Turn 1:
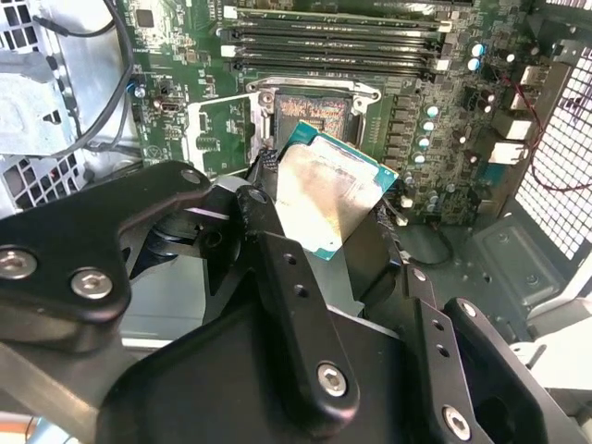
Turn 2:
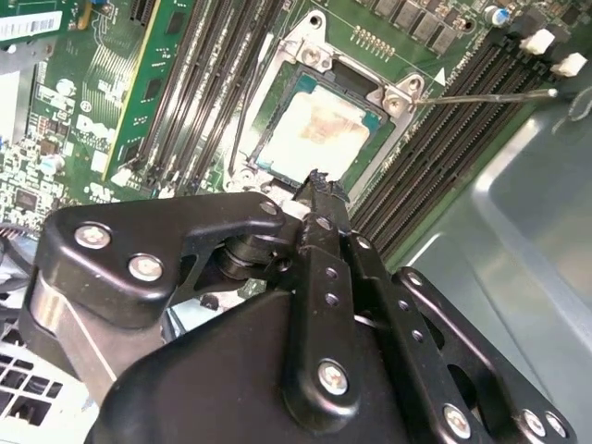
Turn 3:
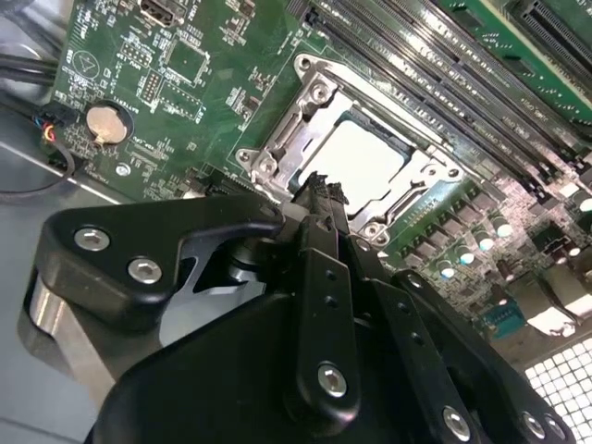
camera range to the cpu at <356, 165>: 0.183 m
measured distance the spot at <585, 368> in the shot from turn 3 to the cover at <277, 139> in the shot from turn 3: 0.207 m
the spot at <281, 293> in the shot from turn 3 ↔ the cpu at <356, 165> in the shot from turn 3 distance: 0.110 m
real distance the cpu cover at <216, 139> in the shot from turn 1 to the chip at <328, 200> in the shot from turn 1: 0.186 m
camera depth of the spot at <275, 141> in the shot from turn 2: 0.186 m
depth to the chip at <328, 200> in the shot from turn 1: 0.146 m
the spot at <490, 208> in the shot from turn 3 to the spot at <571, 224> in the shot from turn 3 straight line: 0.048 m
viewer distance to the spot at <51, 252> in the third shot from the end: 0.062 m
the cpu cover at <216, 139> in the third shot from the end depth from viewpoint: 0.304 m
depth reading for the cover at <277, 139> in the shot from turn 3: 0.180 m
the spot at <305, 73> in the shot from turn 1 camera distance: 0.271 m
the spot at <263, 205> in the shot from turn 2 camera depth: 0.113 m
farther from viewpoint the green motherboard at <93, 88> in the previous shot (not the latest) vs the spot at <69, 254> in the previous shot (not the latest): The green motherboard at <93, 88> in the previous shot (not the latest)
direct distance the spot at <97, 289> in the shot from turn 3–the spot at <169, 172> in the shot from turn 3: 0.146 m
